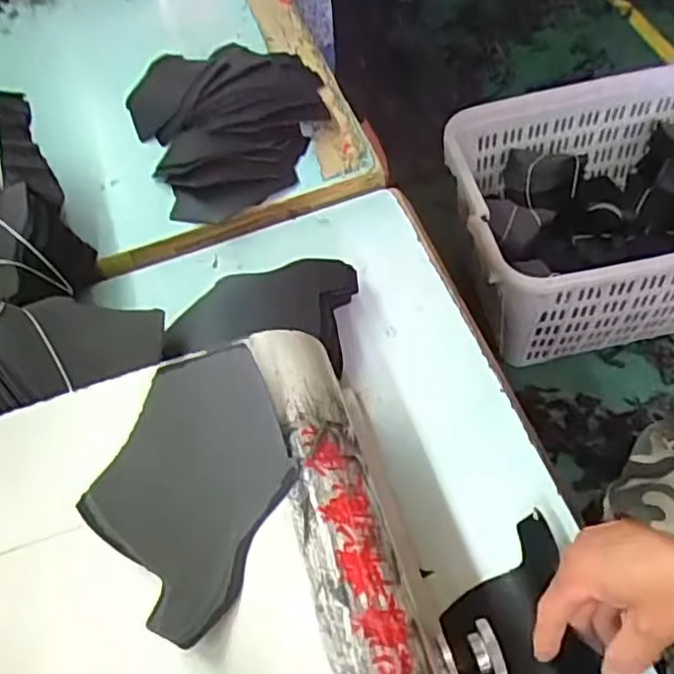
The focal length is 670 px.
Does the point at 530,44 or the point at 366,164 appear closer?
the point at 366,164

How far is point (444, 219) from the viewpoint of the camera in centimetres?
172.7

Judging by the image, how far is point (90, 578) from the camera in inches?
13.80

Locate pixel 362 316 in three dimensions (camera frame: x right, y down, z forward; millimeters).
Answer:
(22, -18, 592)

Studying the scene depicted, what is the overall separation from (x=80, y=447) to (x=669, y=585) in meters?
0.333

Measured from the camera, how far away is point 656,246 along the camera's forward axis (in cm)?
145.0

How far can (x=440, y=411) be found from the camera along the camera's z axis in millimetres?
543

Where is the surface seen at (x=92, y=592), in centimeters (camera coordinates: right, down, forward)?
(-12.7, 13.3, 34.8)

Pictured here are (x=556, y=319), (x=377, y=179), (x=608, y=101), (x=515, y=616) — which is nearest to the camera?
(x=515, y=616)

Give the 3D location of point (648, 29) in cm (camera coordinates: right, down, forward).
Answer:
(99.6, -98.0, 213.6)

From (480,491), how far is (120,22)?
0.786m

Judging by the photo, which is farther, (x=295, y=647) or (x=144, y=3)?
(x=144, y=3)

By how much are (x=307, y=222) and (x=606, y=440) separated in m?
0.932

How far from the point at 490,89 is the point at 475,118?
0.853m

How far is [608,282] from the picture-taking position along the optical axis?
1164 millimetres

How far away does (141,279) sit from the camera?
65.0cm

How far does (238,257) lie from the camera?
0.640 m

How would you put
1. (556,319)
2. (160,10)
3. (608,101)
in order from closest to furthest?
(160,10) < (556,319) < (608,101)

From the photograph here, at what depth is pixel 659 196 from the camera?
1429 mm

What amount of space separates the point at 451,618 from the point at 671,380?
110.9 centimetres

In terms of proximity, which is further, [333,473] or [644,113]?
[644,113]

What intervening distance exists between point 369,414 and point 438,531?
10.8 centimetres

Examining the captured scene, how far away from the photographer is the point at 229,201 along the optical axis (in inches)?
26.67
